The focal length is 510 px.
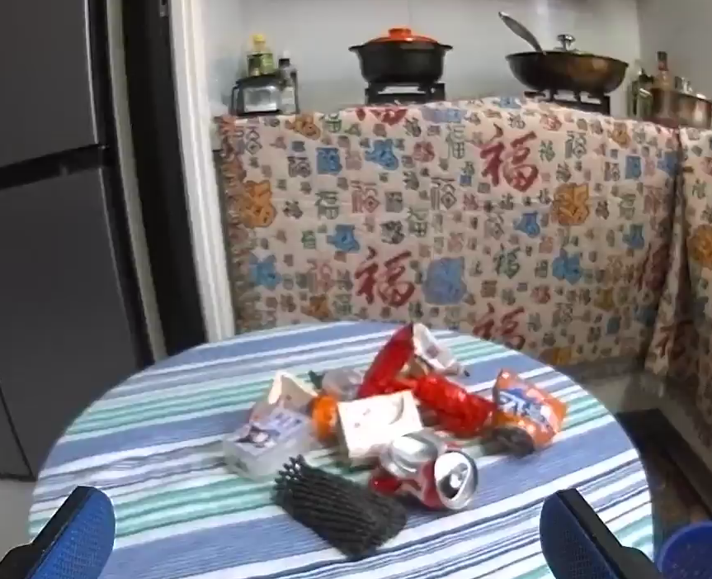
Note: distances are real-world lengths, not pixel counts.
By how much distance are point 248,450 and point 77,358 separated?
0.72m

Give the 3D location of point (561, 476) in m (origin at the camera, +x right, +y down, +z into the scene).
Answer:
(0.208, 0.181, 0.459)

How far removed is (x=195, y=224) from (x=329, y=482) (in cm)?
63.2

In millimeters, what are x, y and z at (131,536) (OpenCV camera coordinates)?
(-201, 218, 390)

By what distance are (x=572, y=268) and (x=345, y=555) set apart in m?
0.83

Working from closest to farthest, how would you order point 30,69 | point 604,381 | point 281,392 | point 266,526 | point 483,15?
point 266,526 → point 281,392 → point 30,69 → point 604,381 → point 483,15

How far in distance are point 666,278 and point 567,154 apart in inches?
14.33

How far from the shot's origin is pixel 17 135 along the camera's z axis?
852 millimetres

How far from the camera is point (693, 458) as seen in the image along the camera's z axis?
100.4 cm

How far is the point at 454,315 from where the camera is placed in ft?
3.40

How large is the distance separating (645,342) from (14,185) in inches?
56.78

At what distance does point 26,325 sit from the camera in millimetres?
980

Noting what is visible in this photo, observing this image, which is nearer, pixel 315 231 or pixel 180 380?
pixel 180 380

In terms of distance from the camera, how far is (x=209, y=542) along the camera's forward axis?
39.1 centimetres

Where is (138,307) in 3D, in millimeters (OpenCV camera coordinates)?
(-452, 31, 1001)

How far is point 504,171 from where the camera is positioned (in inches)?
36.91

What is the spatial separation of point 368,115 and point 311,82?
0.65 metres

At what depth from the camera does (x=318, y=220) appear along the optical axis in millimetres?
974

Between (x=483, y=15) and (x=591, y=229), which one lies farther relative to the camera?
(x=483, y=15)

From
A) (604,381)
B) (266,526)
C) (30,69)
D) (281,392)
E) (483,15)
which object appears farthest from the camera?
(483,15)

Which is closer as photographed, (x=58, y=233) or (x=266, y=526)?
(x=266, y=526)

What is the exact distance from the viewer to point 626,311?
1.05 meters

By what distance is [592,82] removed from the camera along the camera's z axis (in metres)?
1.09
